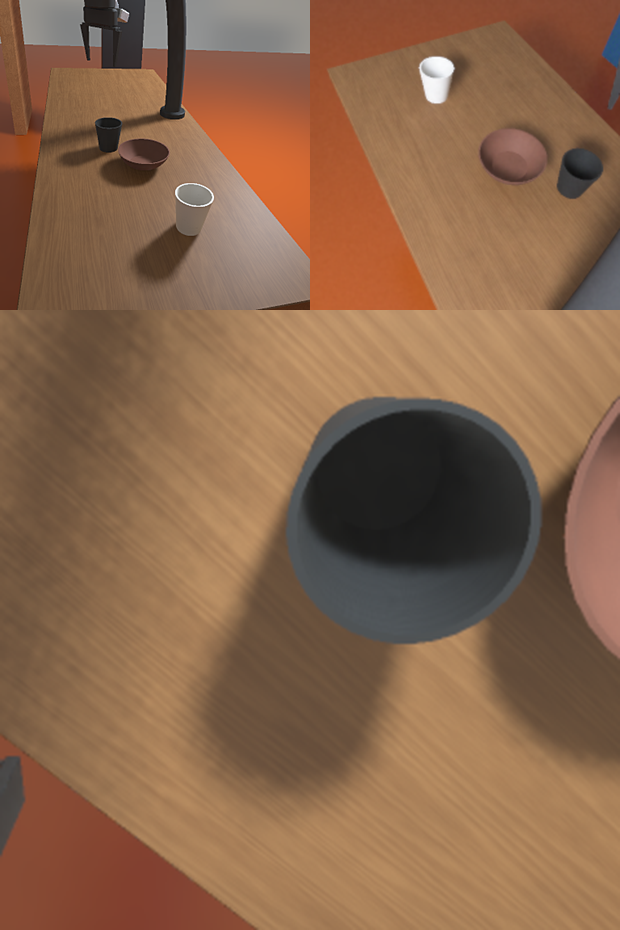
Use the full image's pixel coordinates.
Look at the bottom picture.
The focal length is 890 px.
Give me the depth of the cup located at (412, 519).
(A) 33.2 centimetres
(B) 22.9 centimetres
A
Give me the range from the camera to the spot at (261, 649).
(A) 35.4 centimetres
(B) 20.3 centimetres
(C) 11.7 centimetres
A
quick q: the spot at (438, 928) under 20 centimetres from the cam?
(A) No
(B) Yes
A
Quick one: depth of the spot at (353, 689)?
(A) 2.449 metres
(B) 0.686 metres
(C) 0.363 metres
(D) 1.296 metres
C
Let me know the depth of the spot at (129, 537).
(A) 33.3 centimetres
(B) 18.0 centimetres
A
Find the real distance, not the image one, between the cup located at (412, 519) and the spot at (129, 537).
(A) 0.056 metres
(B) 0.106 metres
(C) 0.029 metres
B
